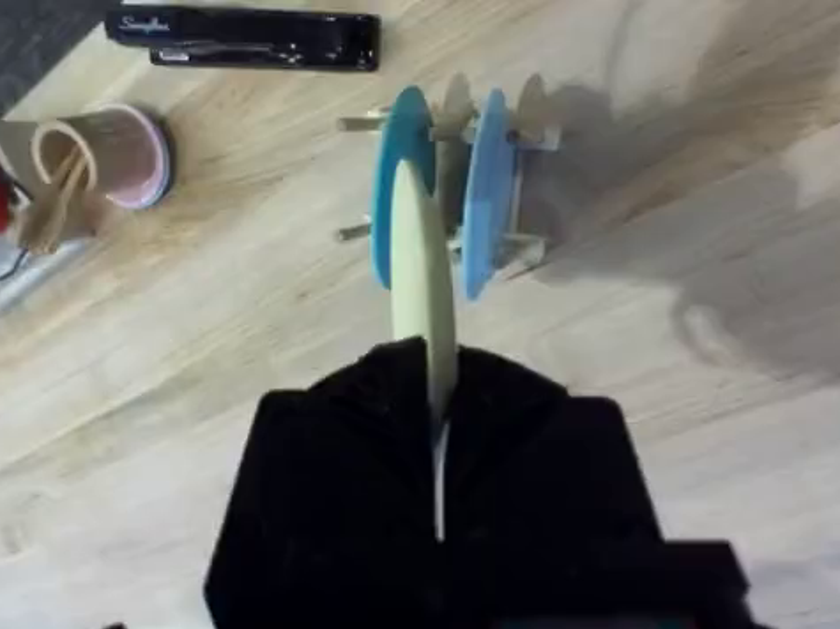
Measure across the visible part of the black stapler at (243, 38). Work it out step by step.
Actual size ≈ 18.1 cm
Opposite edges: (106, 33), (380, 43)
Size in pixels = √((380 − 106)² + (43 − 33)²) = 274 px
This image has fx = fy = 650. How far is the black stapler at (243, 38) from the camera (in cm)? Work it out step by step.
Depth = focal length × actual size ÷ size in pixels = 650 × 18.1 ÷ 274 = 42.9 cm
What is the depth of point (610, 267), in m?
0.40
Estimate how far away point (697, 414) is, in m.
0.40
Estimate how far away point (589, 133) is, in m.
0.39
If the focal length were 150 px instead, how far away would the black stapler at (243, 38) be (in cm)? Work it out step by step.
Depth = focal length × actual size ÷ size in pixels = 150 × 18.1 ÷ 274 = 9.9 cm
